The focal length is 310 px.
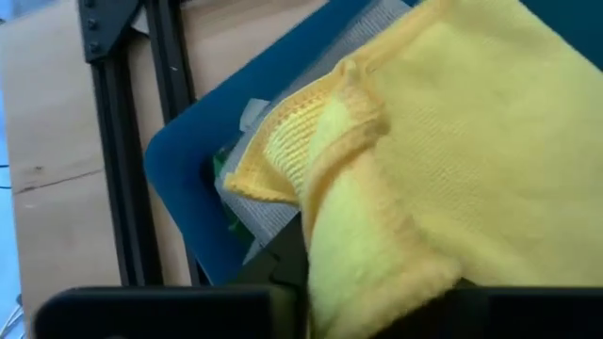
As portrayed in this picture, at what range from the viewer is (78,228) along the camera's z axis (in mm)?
247

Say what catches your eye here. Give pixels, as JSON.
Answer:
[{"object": "grey cloth", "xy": [284, 212]}]

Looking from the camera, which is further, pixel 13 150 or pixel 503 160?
pixel 13 150

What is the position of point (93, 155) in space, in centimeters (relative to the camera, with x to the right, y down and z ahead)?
(-17.4, -1.4, 25.0)

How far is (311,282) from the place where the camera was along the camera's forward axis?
0.231 ft

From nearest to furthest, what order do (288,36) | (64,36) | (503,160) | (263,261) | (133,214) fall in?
(263,261), (503,160), (288,36), (133,214), (64,36)

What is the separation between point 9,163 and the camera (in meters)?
0.267

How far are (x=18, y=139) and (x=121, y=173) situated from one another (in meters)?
0.123

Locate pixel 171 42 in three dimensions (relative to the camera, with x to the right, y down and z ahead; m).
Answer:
(-0.101, -0.099, 0.233)

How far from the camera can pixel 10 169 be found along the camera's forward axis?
266 mm

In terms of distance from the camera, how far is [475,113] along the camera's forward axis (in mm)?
131

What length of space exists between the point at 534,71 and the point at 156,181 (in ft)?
0.640

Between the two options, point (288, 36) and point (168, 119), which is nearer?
point (288, 36)

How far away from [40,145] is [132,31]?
12.9 centimetres

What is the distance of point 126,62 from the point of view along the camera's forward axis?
0.249 metres

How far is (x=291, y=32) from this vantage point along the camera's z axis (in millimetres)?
160

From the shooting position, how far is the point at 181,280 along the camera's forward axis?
0.734 feet

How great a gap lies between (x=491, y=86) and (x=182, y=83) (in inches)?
7.88
